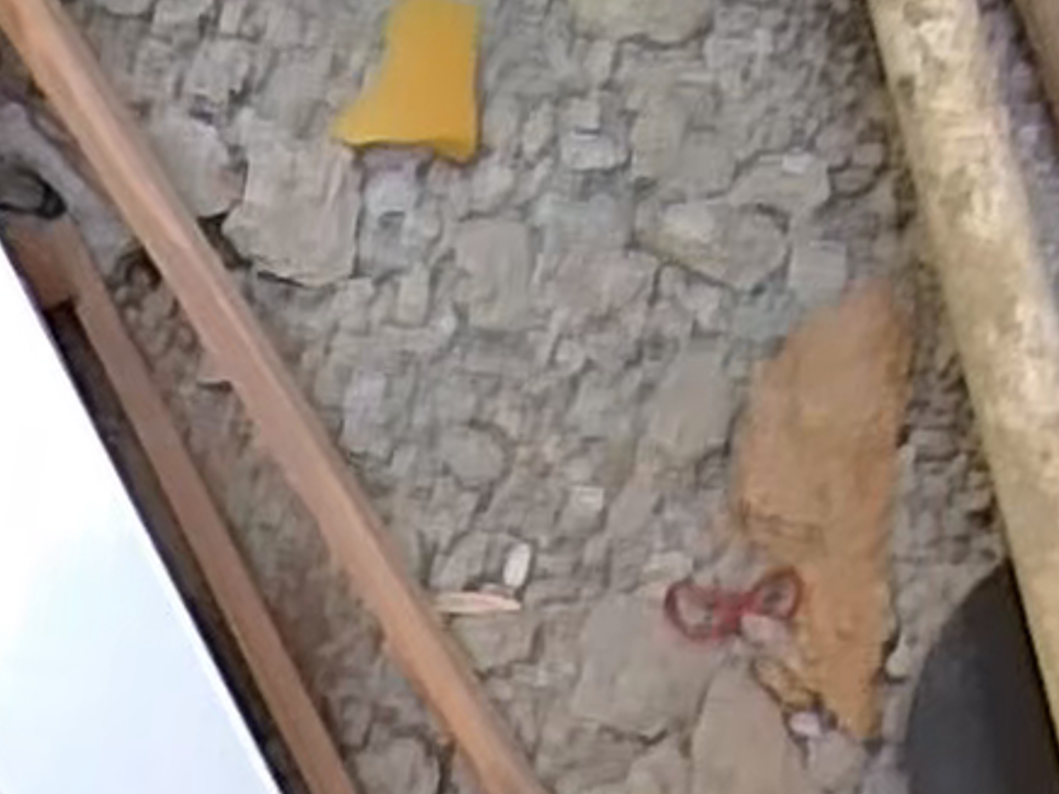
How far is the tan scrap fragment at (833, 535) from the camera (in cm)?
44.7
